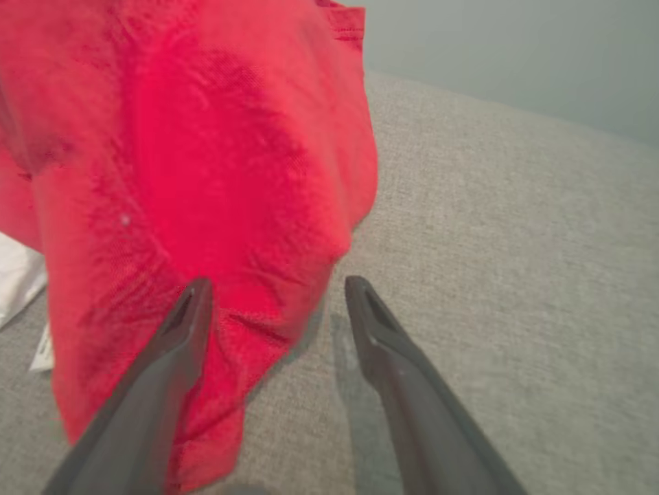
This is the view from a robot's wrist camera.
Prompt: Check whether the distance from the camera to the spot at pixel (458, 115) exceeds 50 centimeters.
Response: no

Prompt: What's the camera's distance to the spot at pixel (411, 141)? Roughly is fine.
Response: The spot at pixel (411, 141) sits about 20 centimeters away.

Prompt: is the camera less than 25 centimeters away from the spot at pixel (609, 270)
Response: yes

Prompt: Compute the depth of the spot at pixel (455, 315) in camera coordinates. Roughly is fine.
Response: That's 13 centimeters.

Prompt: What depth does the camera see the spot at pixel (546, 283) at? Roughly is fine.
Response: Looks like 14 centimeters.

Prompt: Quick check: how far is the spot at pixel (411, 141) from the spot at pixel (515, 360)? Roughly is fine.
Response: Roughly 13 centimeters.

